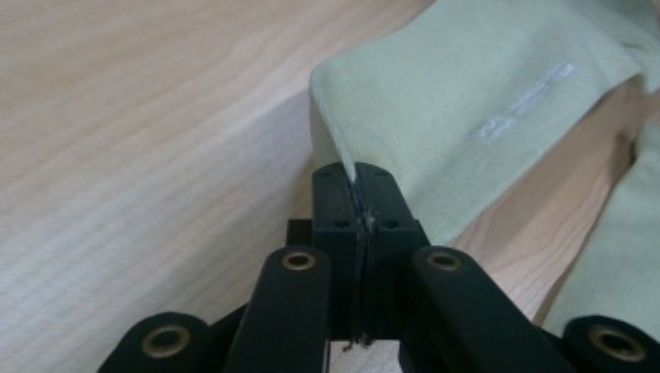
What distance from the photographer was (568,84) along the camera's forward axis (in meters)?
0.152

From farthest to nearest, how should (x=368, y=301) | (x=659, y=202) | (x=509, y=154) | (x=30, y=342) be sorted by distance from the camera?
(x=659, y=202) → (x=509, y=154) → (x=30, y=342) → (x=368, y=301)

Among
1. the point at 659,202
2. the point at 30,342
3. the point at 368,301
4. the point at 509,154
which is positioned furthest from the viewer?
the point at 659,202

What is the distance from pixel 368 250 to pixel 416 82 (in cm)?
9.1

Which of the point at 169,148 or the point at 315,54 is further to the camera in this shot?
the point at 315,54

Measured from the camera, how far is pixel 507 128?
141 mm

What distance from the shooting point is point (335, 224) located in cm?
8.3

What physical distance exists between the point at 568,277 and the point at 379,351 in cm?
7.8

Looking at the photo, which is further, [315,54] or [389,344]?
[315,54]

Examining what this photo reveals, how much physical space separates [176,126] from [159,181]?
2.3 centimetres

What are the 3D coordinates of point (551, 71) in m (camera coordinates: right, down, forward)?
(0.083, -0.043, 0.153)

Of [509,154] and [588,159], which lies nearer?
[509,154]

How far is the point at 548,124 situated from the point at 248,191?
0.358 ft

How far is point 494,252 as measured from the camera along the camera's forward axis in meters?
0.148

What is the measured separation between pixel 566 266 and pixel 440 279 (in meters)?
0.108

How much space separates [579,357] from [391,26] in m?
0.163

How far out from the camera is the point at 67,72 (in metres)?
0.144

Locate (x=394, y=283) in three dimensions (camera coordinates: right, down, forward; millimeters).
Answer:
(13, 20, 82)

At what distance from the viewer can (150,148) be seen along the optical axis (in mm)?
138

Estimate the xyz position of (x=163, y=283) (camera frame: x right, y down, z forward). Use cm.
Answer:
(-5.1, 3.0, 12.1)

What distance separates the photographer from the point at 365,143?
126mm

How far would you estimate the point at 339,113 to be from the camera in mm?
125

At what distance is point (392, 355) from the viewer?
126 millimetres
